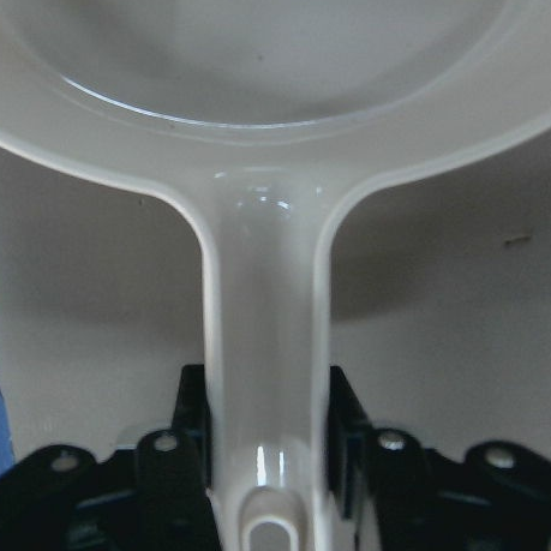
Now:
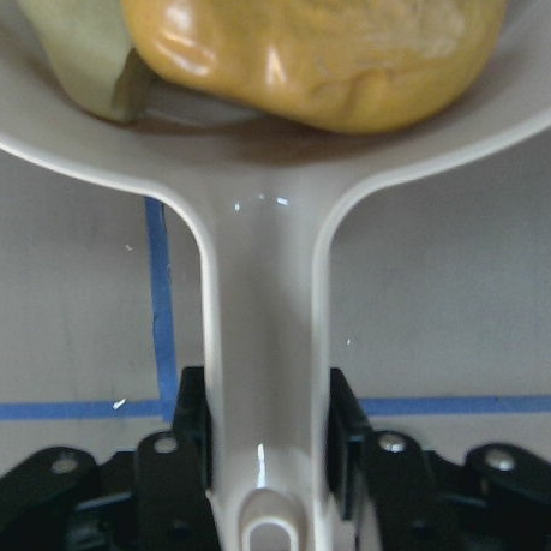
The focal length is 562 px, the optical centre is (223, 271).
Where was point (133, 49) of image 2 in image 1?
out of view
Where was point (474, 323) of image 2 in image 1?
hidden
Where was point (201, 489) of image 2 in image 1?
on the gripper
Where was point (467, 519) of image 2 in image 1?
on the gripper
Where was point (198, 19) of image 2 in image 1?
out of view
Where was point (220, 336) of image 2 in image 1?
moved
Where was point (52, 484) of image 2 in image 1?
on the gripper
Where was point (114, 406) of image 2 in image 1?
out of view
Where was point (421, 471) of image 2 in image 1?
on the gripper
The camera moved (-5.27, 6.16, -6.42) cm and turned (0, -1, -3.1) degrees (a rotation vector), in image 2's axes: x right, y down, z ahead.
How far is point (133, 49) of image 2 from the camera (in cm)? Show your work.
Same point in image 1: out of view, so can't triangulate
Depth by eye ~ 16.5 cm
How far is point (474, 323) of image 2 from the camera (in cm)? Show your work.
Same point in image 1: hidden, so can't triangulate
Depth by eye ~ 28.3 cm
